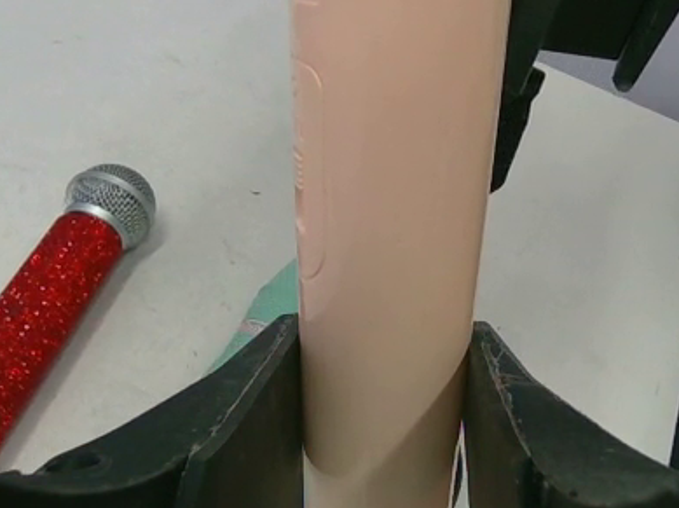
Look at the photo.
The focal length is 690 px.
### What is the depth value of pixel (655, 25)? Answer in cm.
Somewhere near 17.4 cm.

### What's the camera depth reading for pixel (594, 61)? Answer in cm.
Its depth is about 68.1 cm.

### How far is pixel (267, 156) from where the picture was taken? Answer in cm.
51.3 cm from the camera.

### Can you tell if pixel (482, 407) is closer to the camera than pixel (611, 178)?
Yes

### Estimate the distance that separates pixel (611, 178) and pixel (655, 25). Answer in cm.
That's roughly 40.9 cm.

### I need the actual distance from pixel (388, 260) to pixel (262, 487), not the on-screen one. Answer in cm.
It's about 3.9 cm.

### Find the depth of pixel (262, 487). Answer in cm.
Estimated at 10.1 cm.

